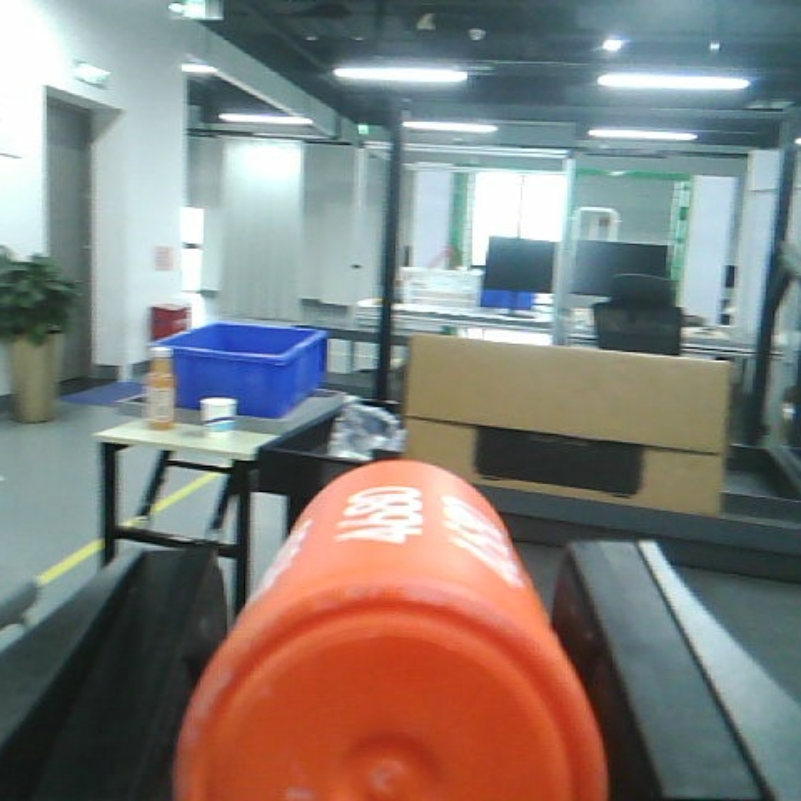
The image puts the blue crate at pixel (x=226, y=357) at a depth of 244.6 cm.
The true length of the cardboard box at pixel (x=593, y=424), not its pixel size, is 43.9 cm.
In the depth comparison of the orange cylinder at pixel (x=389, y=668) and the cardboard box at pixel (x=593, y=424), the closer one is the orange cylinder.
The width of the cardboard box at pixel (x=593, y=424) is 20.7 cm.
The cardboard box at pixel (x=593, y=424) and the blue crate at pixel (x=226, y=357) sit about 149.7 cm from each other.
